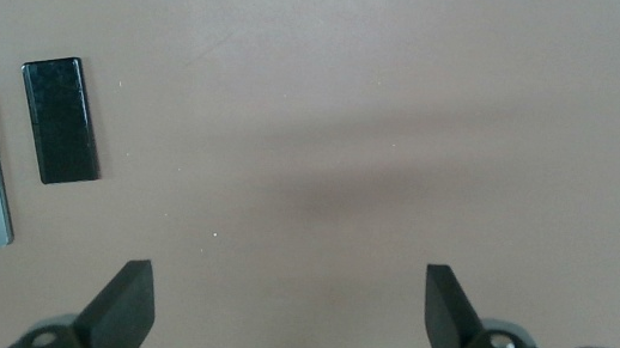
### To grasp the slim glossy black rectangular smartphone at column 65, row 142, what opening width is needed in inches?
2.9 inches

### How long does the slim glossy black rectangular smartphone at column 65, row 142 measure from end to end in inches?
6.1 inches

### Guess how far the slim glossy black rectangular smartphone at column 65, row 142 is from the lens. Give it in inches.
23.1 inches

